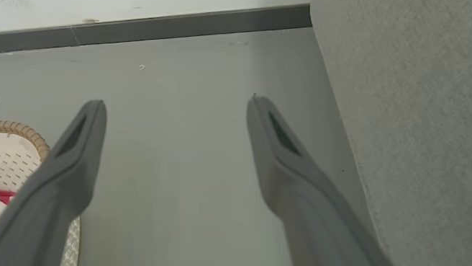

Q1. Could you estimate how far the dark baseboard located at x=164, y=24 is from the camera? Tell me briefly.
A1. Estimated at 55 centimeters.

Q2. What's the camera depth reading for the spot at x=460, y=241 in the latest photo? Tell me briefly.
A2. I'd say 21 centimeters.

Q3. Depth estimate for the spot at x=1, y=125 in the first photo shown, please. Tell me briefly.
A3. I'd estimate 31 centimeters.

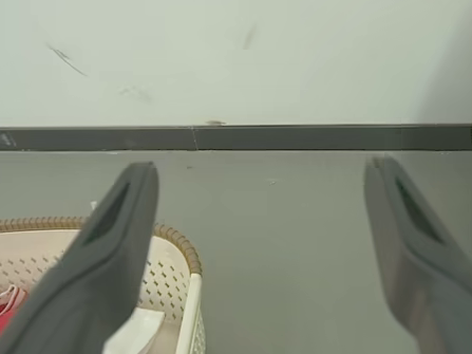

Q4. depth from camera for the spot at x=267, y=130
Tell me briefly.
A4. Estimated at 72 centimeters.

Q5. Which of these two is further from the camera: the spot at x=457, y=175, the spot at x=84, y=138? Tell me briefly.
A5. The more distant is the spot at x=84, y=138.

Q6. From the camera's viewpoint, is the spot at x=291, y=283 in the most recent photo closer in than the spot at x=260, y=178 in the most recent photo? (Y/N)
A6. Y

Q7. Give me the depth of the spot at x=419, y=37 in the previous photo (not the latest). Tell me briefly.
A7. 22 centimeters, roughly.

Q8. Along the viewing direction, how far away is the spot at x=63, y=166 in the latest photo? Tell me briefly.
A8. Looks like 79 centimeters.

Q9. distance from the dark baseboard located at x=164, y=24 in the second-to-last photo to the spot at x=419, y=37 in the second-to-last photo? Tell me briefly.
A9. Roughly 41 centimeters in a straight line.

